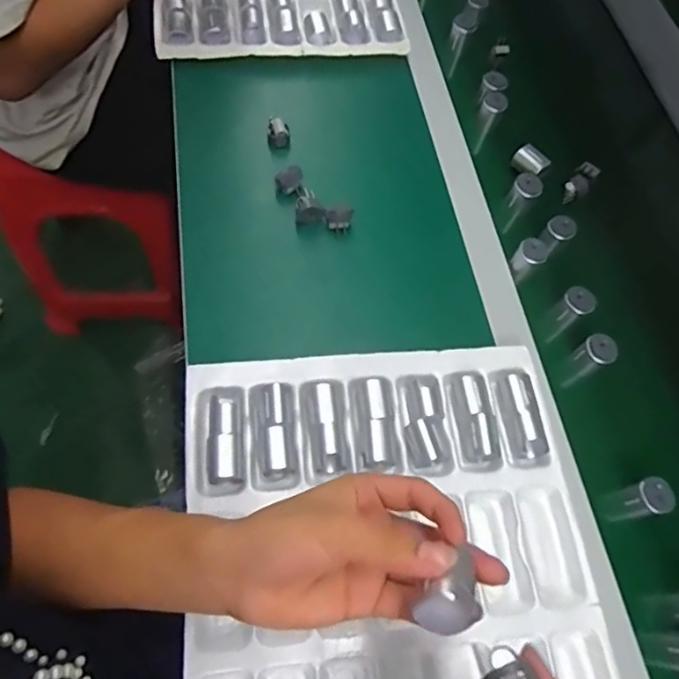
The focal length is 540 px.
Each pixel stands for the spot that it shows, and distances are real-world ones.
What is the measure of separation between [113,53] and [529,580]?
818 mm

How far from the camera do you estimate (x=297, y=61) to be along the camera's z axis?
2.205 feet

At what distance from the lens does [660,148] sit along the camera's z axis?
0.705m

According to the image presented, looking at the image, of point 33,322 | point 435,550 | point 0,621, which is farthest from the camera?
point 33,322

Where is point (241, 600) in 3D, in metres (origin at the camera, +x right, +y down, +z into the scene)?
(-0.054, 0.144, 0.301)

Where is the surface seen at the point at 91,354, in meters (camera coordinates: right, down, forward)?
(-0.558, 0.035, 1.223)

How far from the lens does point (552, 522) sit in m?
0.458

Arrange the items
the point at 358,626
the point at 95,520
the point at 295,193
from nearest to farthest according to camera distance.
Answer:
the point at 95,520 → the point at 358,626 → the point at 295,193

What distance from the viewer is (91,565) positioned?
337mm

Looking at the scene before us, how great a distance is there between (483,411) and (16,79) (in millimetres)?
605

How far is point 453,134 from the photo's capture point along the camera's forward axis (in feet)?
2.181

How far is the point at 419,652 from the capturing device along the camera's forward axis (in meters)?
0.407

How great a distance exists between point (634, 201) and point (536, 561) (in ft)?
1.616

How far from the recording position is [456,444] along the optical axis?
0.478m

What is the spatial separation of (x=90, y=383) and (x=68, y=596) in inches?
37.46

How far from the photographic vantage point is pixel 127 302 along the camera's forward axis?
1163 mm

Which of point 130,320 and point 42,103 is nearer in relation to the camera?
point 42,103

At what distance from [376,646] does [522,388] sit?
24.1 cm

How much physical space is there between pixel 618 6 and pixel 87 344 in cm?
116.6

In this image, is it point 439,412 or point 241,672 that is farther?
point 439,412

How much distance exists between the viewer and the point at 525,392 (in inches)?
18.96

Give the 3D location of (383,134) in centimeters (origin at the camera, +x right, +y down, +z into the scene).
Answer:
(5.5, -25.3, 67.0)

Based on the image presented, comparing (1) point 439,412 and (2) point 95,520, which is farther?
(1) point 439,412
